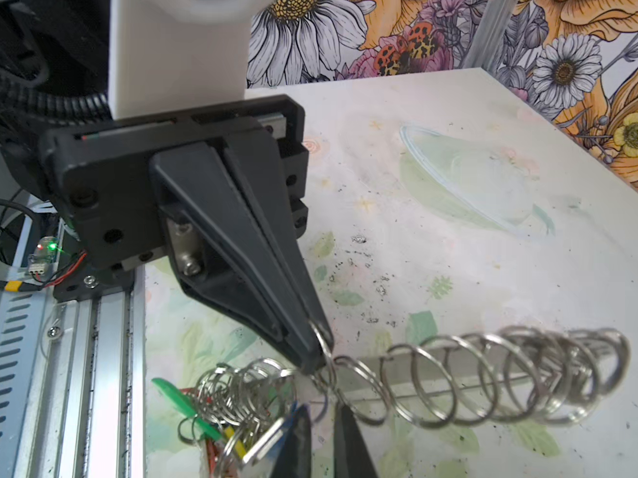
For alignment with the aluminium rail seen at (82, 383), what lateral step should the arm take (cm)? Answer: 20.6 to the left
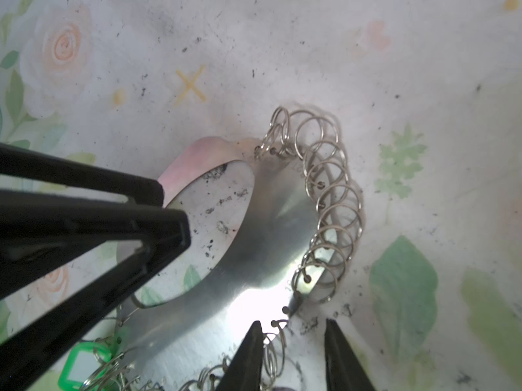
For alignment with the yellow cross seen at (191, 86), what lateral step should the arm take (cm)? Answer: 6.6 to the left
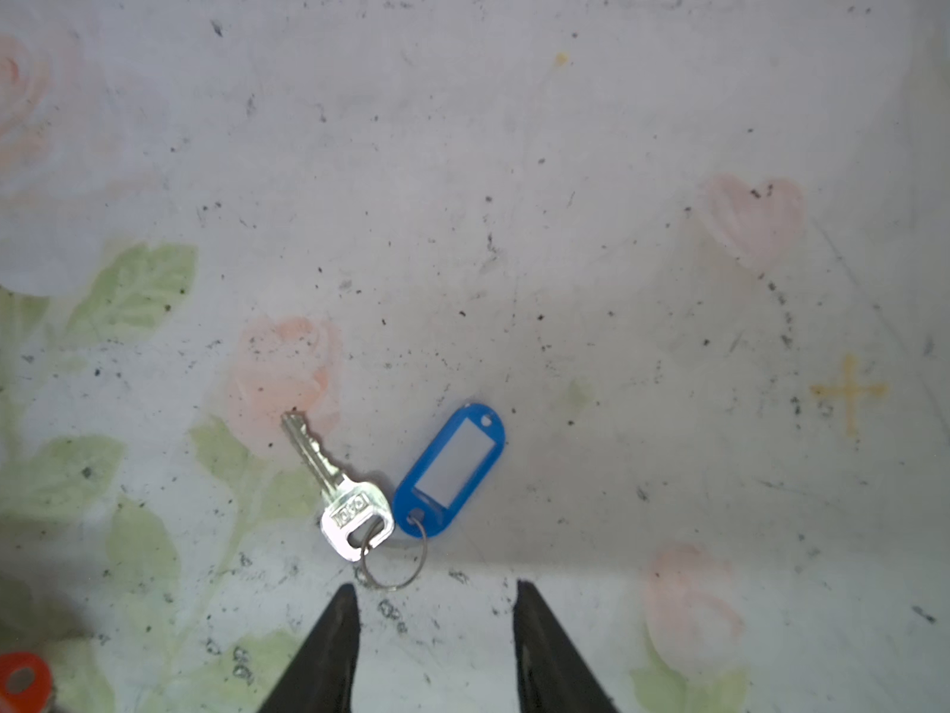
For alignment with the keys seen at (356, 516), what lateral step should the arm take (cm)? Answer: 2.6 to the left
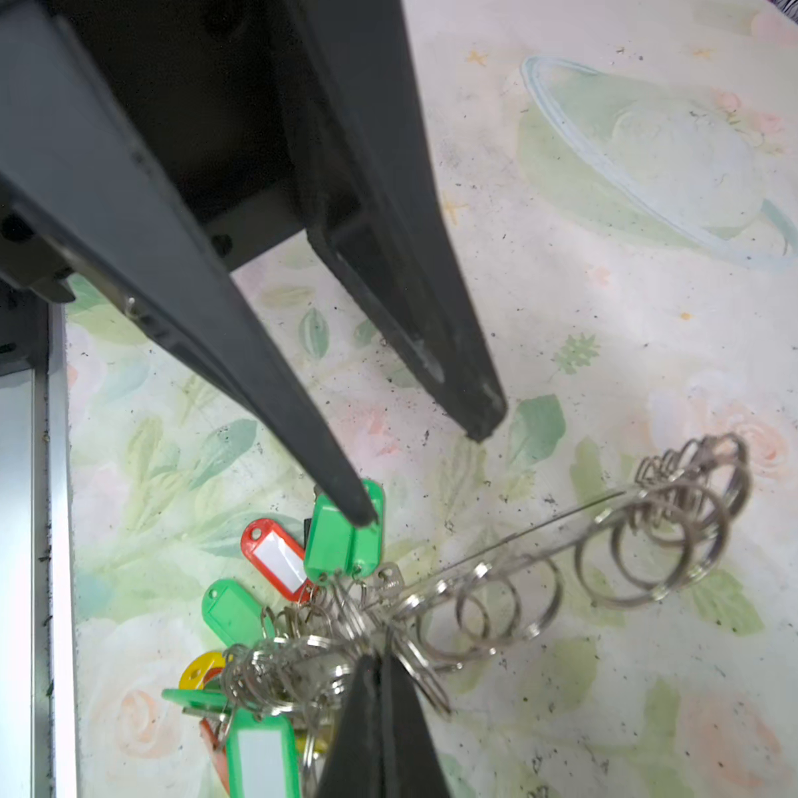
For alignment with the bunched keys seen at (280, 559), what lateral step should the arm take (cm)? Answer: 4.7 to the left
